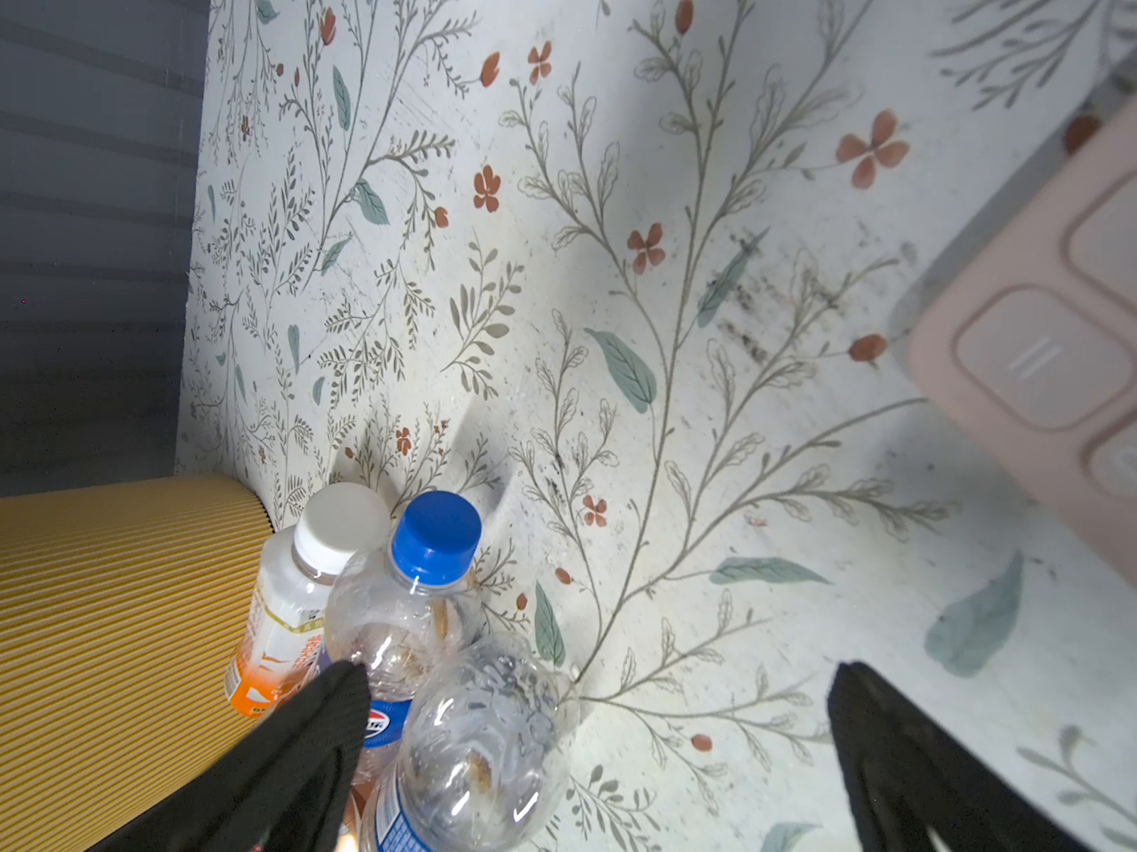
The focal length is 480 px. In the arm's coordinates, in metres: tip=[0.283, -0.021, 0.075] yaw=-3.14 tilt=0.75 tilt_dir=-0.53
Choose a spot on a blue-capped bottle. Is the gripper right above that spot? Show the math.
Blue-capped bottle: pixel (404, 608)
Going straight down, the gripper lands at: (729, 570)
Offset right in the picture ≈ -0.114 m
Offset up in the picture ≈ -0.030 m
Picture right, in the arm's axes = (cos(yaw), sin(yaw)) = (cos(-3.14), sin(-3.14)) = (-1.000, -0.002)
Picture up, in the arm's axes = (-sin(yaw), cos(yaw)) = (0.002, -1.000)
Move = offset right × picture right + offset up × picture up = -0.114 × (-1.000, -0.002) + (-0.030) × (0.002, -1.000) = (0.114, 0.030) m
New position = tip + move = (0.283, -0.021) + (0.114, 0.030) = (0.397, 0.009) m
Distance to move = √(0.114² + 0.030²) = 0.118 m
Lined up (within 0.02 m)? 0.118 ≥ 0.02, so no
